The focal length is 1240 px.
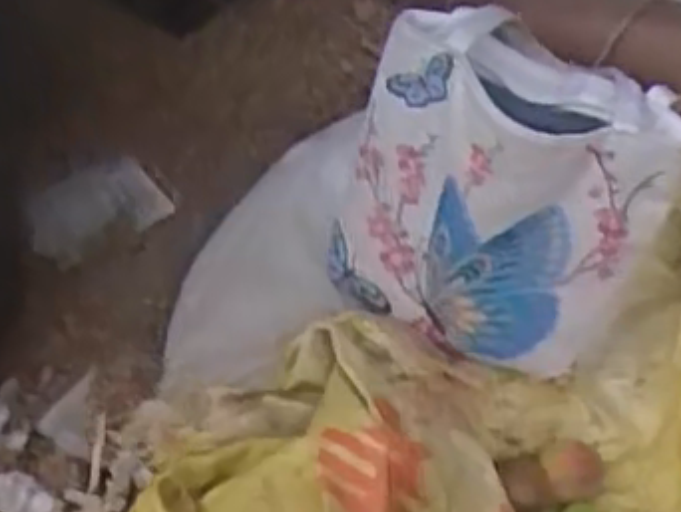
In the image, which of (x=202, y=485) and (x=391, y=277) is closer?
(x=202, y=485)

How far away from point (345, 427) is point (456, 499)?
12.4cm

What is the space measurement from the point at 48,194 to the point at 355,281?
318mm

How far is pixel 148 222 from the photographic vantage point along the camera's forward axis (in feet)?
3.709

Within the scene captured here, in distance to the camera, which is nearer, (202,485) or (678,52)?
(202,485)

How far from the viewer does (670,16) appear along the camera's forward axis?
3.858 feet

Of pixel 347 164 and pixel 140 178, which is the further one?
pixel 140 178

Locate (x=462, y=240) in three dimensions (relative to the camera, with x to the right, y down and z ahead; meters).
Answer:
(0.089, -0.012, 0.900)

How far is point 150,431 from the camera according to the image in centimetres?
89.8

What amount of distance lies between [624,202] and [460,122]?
127 millimetres

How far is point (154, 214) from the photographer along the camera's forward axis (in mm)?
1135

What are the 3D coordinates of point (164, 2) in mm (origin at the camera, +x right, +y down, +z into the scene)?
(-170, -245, 1207)

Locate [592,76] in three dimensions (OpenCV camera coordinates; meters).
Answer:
(0.186, -0.133, 0.905)

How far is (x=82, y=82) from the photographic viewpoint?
1164 millimetres

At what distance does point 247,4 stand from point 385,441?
0.547 metres

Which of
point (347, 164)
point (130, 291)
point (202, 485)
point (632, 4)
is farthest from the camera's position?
point (632, 4)

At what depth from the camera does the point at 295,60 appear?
118.3cm

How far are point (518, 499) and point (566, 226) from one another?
0.210 m

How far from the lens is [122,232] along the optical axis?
111.9cm

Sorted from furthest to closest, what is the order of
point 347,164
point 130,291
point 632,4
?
point 632,4 → point 130,291 → point 347,164

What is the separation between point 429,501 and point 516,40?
0.336 metres

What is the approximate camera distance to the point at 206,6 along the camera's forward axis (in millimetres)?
1212

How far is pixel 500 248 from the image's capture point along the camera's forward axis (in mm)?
889
